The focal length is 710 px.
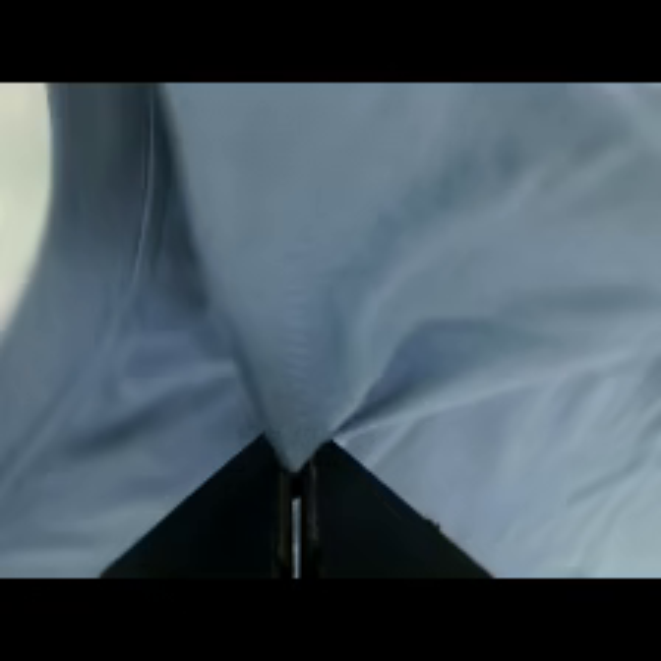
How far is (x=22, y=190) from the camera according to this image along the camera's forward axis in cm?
16.0

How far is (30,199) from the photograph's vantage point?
16.2 centimetres
